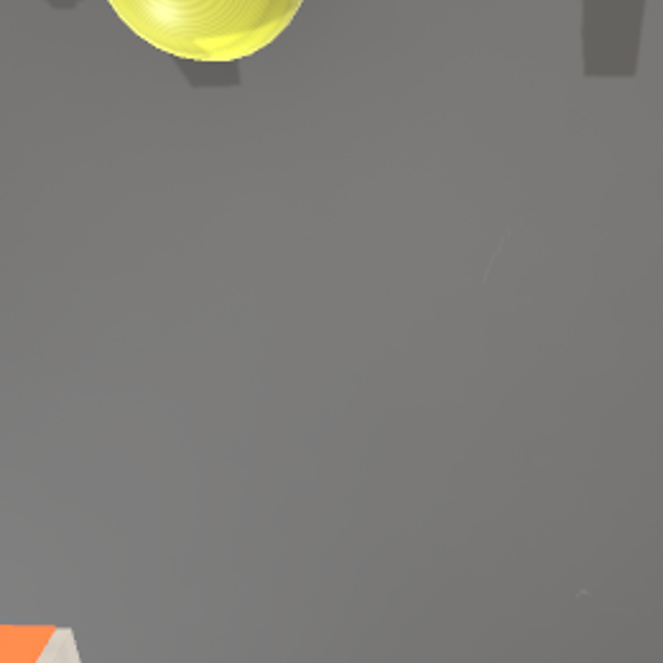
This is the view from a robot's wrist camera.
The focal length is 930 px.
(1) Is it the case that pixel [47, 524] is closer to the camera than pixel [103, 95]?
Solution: No
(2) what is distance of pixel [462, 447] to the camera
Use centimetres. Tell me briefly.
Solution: Maybe 24.4 centimetres.
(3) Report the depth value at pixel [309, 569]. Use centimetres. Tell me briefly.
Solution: Maybe 27.0 centimetres.
